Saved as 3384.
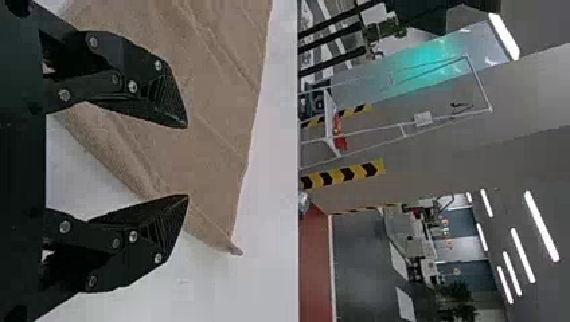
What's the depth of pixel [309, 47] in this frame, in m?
2.67 m.
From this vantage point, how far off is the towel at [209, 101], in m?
0.49 m.
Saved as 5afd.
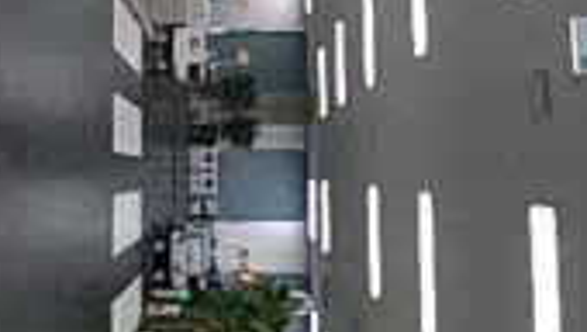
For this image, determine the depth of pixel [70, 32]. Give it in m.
4.89 m.
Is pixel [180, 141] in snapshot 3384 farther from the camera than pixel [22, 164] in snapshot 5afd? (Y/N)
N.
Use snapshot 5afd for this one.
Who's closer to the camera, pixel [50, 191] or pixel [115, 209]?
Pixel [50, 191].
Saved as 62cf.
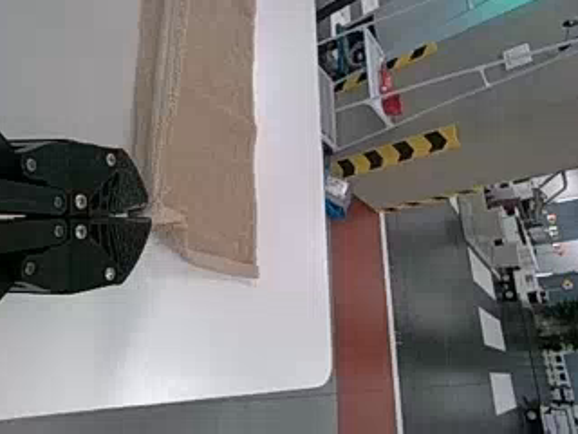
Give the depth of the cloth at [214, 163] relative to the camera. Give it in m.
0.45 m.
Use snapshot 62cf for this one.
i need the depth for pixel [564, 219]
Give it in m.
11.42 m.
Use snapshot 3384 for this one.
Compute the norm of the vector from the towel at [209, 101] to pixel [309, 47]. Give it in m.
2.39 m.
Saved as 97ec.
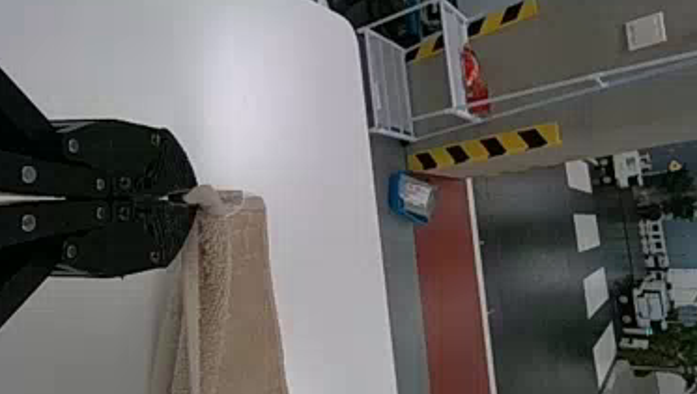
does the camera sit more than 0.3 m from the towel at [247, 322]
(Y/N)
Y.
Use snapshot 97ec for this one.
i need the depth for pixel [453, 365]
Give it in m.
2.51 m.
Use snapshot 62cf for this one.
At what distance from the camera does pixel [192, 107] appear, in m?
0.43 m.
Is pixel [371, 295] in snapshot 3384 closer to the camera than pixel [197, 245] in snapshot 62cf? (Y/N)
N.
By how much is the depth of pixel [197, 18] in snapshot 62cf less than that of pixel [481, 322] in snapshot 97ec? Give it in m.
2.43 m.
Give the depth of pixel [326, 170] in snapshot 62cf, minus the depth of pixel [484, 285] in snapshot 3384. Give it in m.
-8.88 m.
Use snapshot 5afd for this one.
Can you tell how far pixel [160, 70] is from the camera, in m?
9.41 m.
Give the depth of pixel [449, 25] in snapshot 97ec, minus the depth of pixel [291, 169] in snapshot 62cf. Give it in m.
1.30 m.
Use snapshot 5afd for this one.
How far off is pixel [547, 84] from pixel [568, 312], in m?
1.14 m.
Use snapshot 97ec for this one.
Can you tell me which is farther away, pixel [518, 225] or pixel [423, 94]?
Pixel [518, 225].
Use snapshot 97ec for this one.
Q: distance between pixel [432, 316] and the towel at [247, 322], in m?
2.13 m.
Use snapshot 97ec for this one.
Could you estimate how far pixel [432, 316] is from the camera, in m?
2.39 m.
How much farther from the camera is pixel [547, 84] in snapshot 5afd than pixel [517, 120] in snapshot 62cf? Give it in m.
2.10 m.
